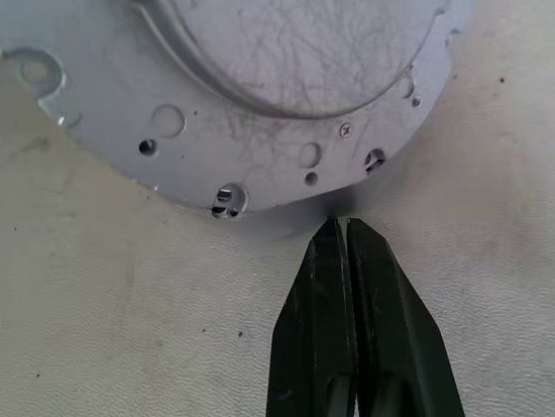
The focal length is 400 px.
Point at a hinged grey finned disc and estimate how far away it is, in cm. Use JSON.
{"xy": [247, 71], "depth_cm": 6.4}
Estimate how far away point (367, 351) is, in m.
0.063
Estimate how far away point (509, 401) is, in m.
0.085
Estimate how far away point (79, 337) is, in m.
0.102
